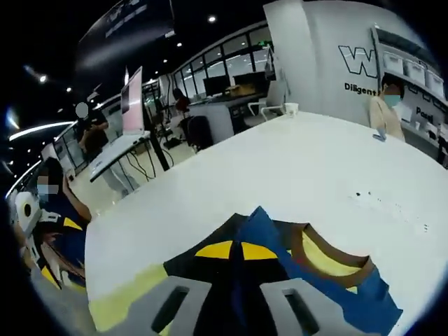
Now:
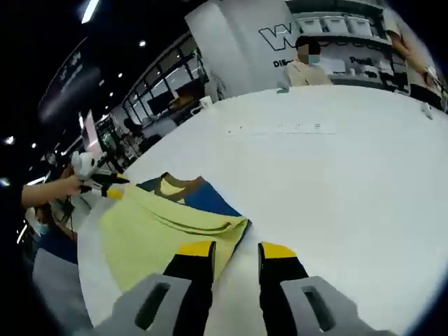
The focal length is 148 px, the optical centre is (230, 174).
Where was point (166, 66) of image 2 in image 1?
[229, 50]
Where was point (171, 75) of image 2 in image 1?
[231, 59]
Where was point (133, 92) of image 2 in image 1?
[188, 65]
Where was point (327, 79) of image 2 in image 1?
[399, 127]
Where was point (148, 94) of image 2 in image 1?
[203, 71]
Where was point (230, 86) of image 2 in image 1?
[296, 93]
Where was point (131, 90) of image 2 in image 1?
[186, 63]
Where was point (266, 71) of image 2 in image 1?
[335, 90]
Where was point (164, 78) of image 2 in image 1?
[223, 60]
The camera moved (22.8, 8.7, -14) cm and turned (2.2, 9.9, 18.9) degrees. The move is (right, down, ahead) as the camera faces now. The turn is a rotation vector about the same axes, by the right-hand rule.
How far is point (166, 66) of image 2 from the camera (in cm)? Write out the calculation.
Match in image 1: (229, 50)
Lens distortion: too large to triangulate
Estimated depth ≈ 304.3 cm
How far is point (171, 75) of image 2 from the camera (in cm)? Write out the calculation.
Match in image 1: (231, 59)
Lens distortion: too large to triangulate
Estimated depth ≈ 319.9 cm
